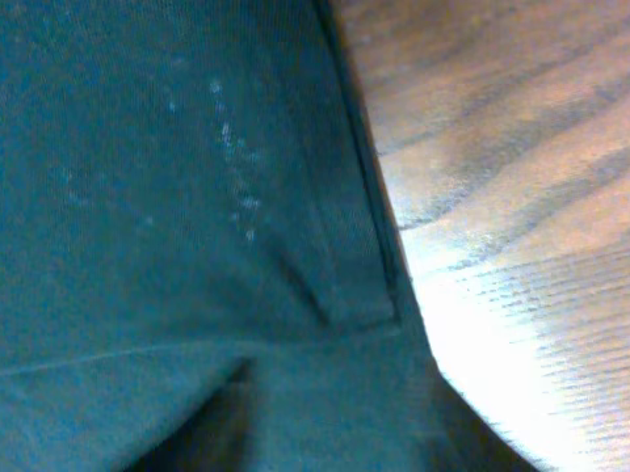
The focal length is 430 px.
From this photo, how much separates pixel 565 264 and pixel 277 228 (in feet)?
0.305

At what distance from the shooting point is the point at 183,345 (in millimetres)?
170

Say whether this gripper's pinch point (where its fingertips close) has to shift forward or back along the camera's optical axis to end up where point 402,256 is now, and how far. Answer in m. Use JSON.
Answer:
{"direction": "forward", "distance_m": 0.044}

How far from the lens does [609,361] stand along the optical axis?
14.5 centimetres

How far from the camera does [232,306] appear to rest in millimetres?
158

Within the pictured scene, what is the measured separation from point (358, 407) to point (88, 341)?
113 millimetres

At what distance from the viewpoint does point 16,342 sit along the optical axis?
18.4cm

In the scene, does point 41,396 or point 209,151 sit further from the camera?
point 41,396

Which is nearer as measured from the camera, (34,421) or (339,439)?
(339,439)

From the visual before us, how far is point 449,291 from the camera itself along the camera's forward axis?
142 mm

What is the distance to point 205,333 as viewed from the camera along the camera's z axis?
166 mm

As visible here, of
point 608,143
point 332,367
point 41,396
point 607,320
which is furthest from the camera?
point 41,396

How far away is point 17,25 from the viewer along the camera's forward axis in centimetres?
12.5

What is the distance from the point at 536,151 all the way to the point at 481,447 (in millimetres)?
88

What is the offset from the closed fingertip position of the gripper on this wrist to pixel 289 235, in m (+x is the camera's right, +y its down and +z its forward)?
(-0.013, -0.035, 0.046)

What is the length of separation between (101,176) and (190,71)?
4.8cm

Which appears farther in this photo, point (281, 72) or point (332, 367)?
point (332, 367)

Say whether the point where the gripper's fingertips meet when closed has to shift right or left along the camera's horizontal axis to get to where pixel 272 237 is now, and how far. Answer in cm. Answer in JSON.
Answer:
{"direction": "left", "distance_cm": 1.9}

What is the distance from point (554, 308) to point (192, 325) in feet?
0.428

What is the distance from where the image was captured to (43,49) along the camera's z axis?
12.7cm

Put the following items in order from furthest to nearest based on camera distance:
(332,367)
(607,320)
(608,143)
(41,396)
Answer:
(41,396) > (332,367) > (607,320) > (608,143)

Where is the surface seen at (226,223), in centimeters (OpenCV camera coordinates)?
(-2.9, -0.4, 14.3)

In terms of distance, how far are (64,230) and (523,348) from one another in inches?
6.62

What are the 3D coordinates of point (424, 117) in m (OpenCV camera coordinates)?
(0.031, -0.034, 0.119)

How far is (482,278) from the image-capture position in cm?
13.8

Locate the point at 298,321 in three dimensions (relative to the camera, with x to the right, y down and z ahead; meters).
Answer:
(-0.006, 0.031, 0.157)

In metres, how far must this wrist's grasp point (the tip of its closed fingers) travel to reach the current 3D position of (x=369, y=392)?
0.080
